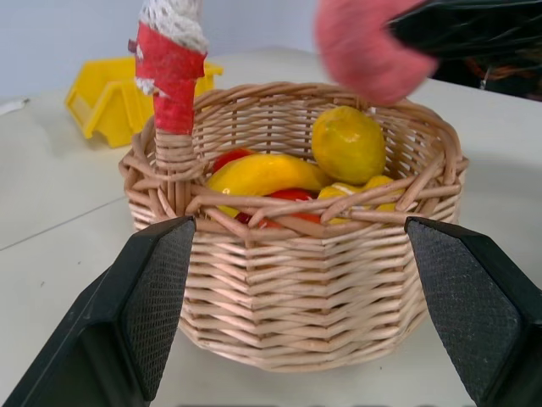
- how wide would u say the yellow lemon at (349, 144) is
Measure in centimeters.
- 5.3 centimeters
